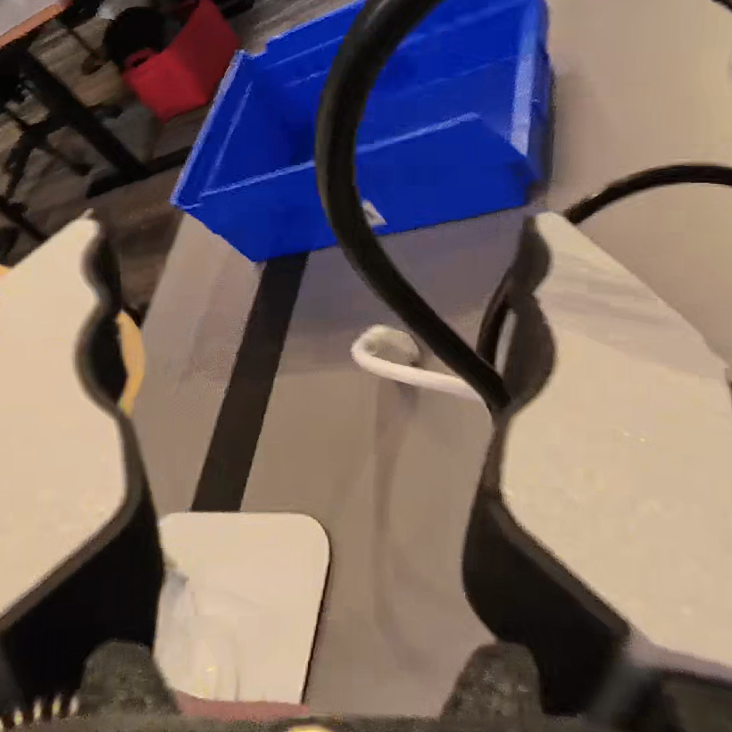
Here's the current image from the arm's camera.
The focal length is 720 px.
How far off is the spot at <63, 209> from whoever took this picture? It's roughly 2924 mm from the lens.
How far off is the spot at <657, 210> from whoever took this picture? It's roughly 478 mm from the lens.
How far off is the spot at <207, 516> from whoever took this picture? It's roughly 524 mm from the lens.
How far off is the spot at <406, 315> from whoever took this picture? It's roughly 168 mm from the lens.
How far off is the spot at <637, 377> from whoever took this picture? It's roughly 91 mm from the lens.
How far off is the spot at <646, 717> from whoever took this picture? It's roughly 67 mm from the lens.
